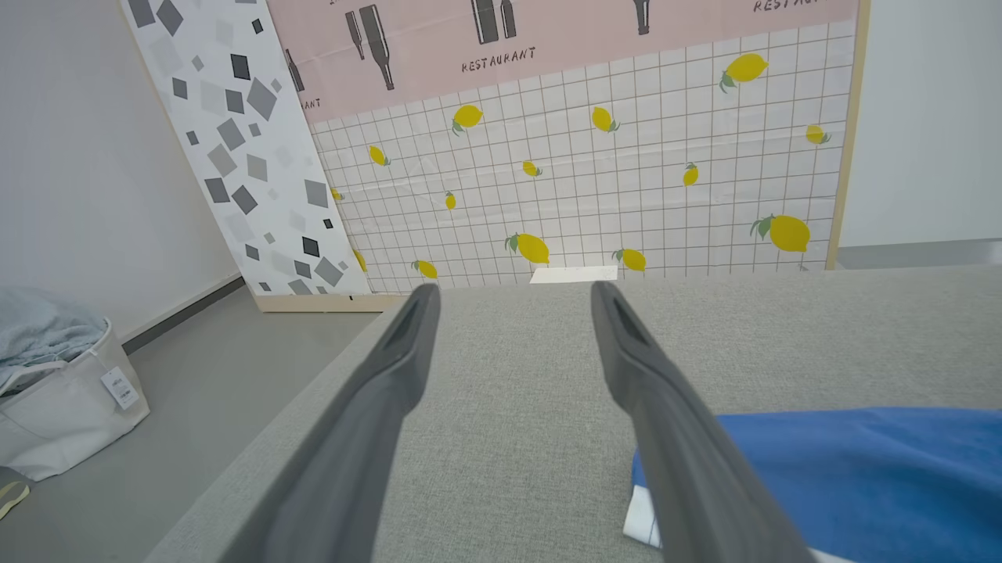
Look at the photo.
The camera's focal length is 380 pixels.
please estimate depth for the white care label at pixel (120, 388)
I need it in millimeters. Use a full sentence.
Measured from the camera, the white care label at pixel (120, 388) is 982 millimeters away.
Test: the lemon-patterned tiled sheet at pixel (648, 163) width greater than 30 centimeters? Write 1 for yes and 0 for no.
1
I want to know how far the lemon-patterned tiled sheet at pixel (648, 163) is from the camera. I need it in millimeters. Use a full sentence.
The lemon-patterned tiled sheet at pixel (648, 163) has a depth from the camera of 852 millimeters.
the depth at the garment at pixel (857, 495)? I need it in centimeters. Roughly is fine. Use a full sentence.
From the lens, the garment at pixel (857, 495) is about 19 centimeters away.
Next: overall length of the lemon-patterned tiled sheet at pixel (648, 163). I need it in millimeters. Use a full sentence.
Measured along its longest side, the lemon-patterned tiled sheet at pixel (648, 163) is about 1240 millimeters.
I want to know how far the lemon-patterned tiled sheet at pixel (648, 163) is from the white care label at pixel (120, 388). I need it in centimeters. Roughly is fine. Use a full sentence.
The lemon-patterned tiled sheet at pixel (648, 163) and the white care label at pixel (120, 388) are 147 centimeters apart.
